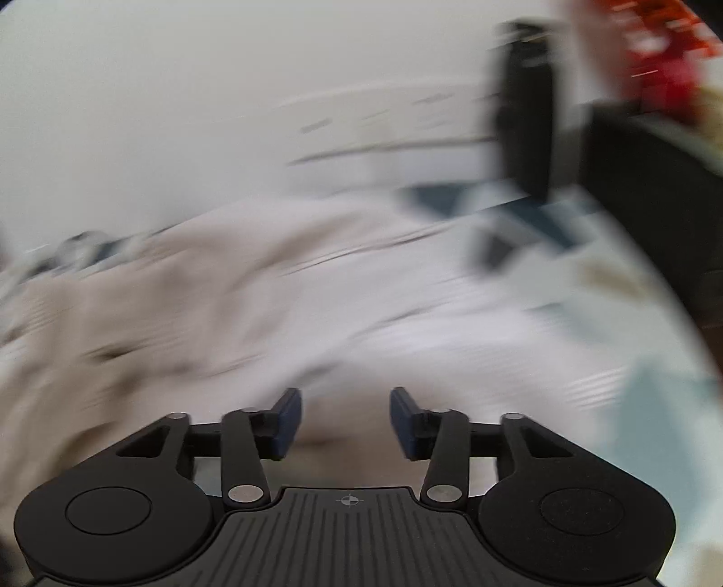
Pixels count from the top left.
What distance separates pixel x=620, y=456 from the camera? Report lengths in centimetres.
14.8cm
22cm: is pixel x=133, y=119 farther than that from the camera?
yep
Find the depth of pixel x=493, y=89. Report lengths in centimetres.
37.4cm
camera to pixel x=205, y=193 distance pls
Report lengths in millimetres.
521mm
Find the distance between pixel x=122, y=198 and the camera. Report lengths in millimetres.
522mm
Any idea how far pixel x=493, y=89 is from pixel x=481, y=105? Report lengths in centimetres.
3.3cm
